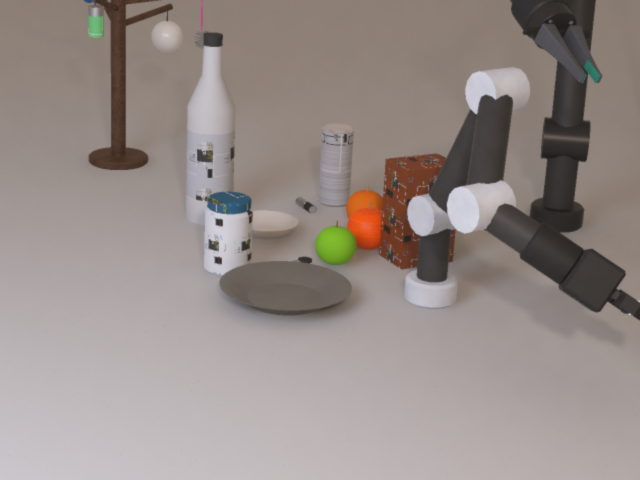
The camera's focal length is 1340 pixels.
Which of the ball at (167, 36) and the plate at (285, 287) is at the greater distance from the camera? Reply in plain English. -> Of the ball at (167, 36) and the plate at (285, 287), the one with the larger depth is the ball.
Which of point (257, 169) and point (419, 180) is at the greater distance from the camera? Reply in plain English. -> Of point (257, 169) and point (419, 180), the one with the larger depth is point (257, 169).
Which of point (430, 250) and the battery at (96, 21) is at the greater distance from the camera? Reply in plain English. -> Of point (430, 250) and the battery at (96, 21), the one with the larger depth is the battery at (96, 21).
Which of point (250, 339) and the bottle at (209, 133) is at the greater distance from the camera? Reply in plain English. -> Of point (250, 339) and the bottle at (209, 133), the one with the larger depth is the bottle at (209, 133).
Measure the straight-line distance from the bottle at (209, 133) to the ball at (167, 36). In m, please. Reply in plain English. -> The 3D distance between the bottle at (209, 133) and the ball at (167, 36) comes to 0.40 meters.
How far does point (367, 230) lie from the point of view of this shot in m? Reply in plain English. -> The distance from the camera to point (367, 230) comes out to 2.04 meters.
Estimate the camera's range to point (348, 245). In m, please. Reply in plain English. -> Point (348, 245) is at a depth of 1.98 meters.
